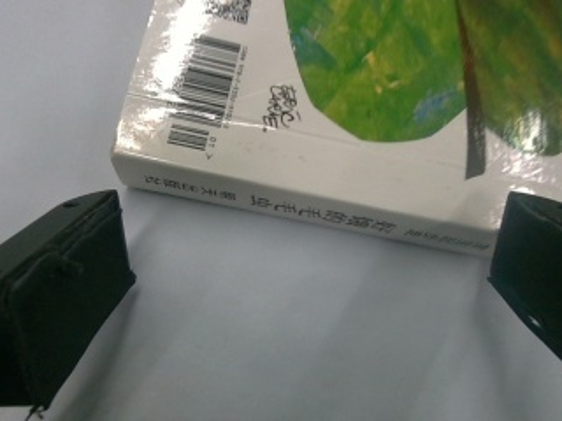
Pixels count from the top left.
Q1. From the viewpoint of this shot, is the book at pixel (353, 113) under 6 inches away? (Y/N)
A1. Y

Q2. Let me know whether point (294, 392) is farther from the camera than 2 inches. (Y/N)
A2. Y

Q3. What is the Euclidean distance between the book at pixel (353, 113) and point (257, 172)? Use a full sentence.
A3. The estimated distance from point (257, 172) to the book at pixel (353, 113) is 1.0 inches.

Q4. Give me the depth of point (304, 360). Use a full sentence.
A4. From where the picture was taken, point (304, 360) is about 3.6 inches away.

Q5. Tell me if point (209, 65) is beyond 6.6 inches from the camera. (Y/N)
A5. N

